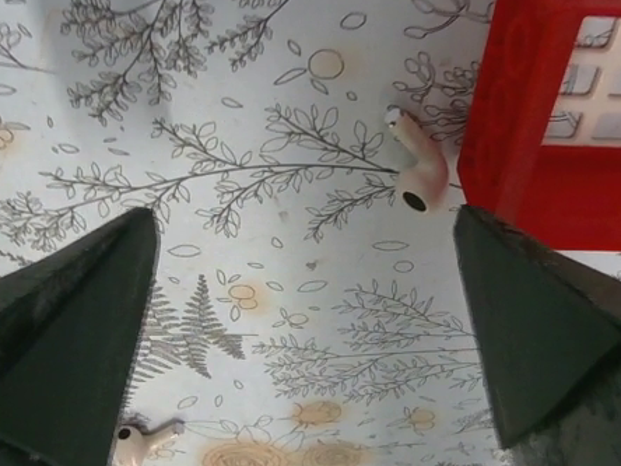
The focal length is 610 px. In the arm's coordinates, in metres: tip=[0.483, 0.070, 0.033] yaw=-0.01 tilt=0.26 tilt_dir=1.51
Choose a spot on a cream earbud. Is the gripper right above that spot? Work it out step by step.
Cream earbud: at (420, 186)
Going straight down, the gripper lands at: (305, 150)
Error right in the image ≈ 0.032 m
Error up in the image ≈ -0.005 m
Image right, in the arm's axes = (cos(yaw), sin(yaw)) = (cos(-0.01), sin(-0.01)) = (1.000, -0.010)
Image up, in the arm's axes = (-sin(yaw), cos(yaw)) = (0.010, 1.000)
Move = error right · image right + error up · image up = 0.032 · (1.000, -0.010) + (-0.005) · (0.010, 1.000) = (0.032, -0.005) m
Target = tip + move = (0.483, 0.070) + (0.032, -0.005) = (0.515, 0.065) m
Distance to move = √(0.032² + (-0.005)²) = 0.032 m
Lined up (within 0.02 m)? 0.032 ≥ 0.02, so no
